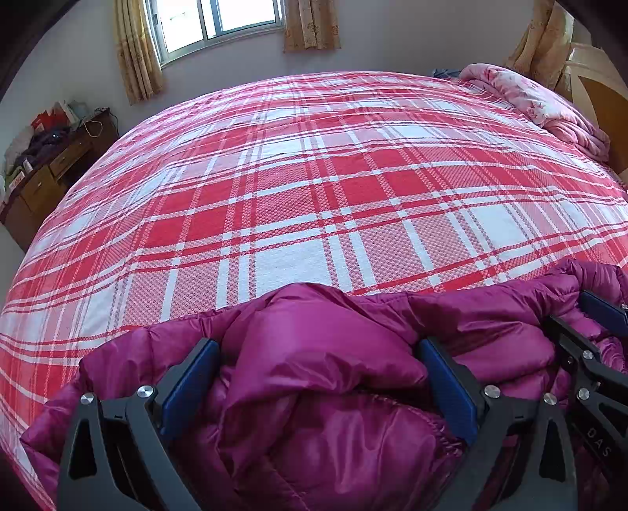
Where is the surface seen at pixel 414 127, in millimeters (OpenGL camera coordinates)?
(128, 187, -256)

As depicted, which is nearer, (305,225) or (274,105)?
(305,225)

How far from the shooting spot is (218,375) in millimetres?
99

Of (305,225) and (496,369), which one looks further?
(305,225)

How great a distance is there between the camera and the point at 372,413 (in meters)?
0.07

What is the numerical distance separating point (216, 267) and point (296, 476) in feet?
0.41

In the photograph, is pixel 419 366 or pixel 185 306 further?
pixel 185 306

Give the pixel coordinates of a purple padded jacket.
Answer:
(333, 392)

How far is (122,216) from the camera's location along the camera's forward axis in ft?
0.67

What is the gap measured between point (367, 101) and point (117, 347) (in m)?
0.47

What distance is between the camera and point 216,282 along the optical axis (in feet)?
0.45

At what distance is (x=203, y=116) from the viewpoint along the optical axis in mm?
411

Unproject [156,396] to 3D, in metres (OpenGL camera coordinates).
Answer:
(-0.054, -0.043, -0.061)

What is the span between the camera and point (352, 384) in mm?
73

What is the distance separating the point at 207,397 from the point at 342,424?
59 millimetres

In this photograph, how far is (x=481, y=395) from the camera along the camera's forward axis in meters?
0.06

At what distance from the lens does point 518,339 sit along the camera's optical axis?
82 mm

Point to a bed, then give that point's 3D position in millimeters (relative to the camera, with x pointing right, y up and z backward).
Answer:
(314, 177), at (-1, 78, -192)

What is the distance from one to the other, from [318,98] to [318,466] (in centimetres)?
51.8
